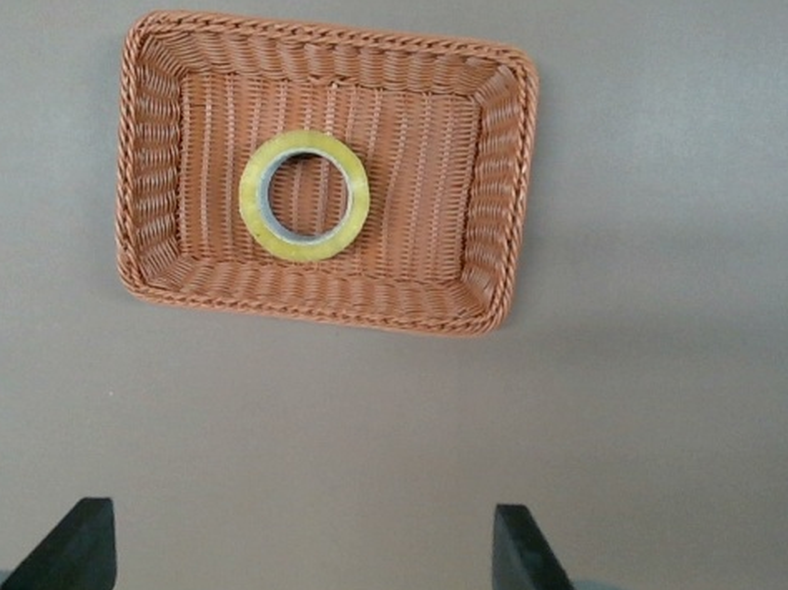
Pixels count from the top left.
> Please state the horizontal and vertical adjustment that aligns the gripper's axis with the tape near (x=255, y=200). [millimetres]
left 69 millimeters; up 110 millimeters
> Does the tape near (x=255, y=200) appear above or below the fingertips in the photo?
above
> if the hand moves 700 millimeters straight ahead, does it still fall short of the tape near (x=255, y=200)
no
